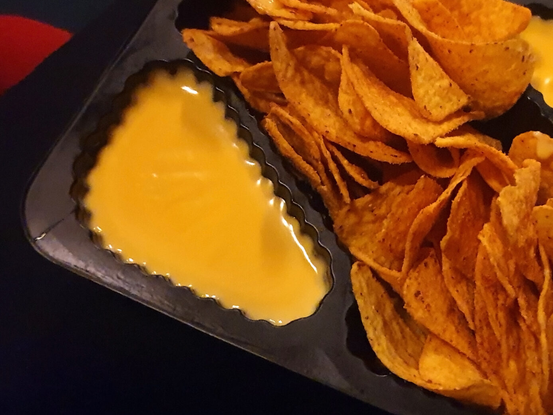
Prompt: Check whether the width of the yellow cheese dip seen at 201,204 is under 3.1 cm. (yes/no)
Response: No

